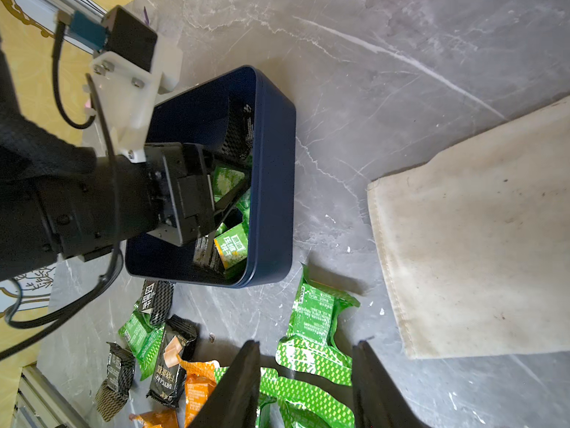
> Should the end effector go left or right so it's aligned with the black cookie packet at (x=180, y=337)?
left
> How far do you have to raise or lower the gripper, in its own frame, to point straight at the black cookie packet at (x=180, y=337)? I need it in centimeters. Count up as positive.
-16.2
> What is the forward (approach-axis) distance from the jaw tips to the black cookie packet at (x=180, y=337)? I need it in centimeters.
13.3
